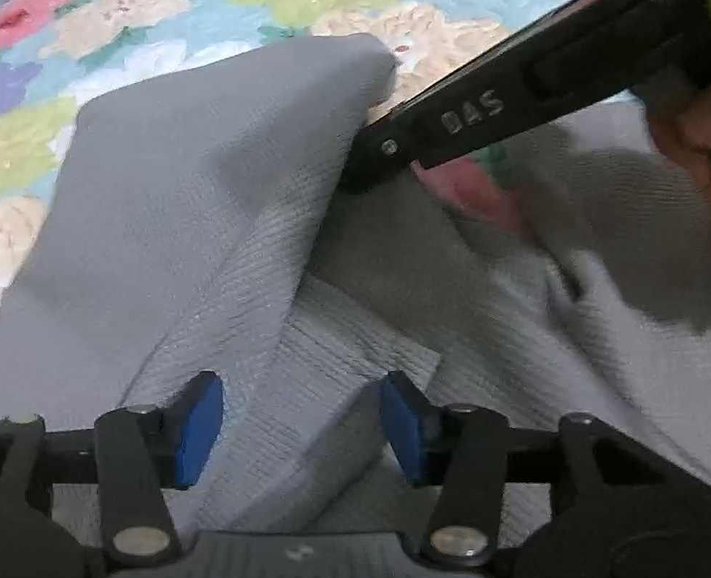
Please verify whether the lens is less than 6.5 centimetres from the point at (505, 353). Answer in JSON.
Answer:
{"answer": false}
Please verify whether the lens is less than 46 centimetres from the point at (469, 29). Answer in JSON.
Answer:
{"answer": true}
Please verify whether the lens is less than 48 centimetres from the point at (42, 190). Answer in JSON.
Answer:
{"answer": true}
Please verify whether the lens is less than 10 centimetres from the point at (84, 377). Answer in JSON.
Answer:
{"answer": false}
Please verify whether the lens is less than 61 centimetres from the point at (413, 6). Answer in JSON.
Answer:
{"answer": true}
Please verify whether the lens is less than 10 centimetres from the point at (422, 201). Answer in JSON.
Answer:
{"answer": false}
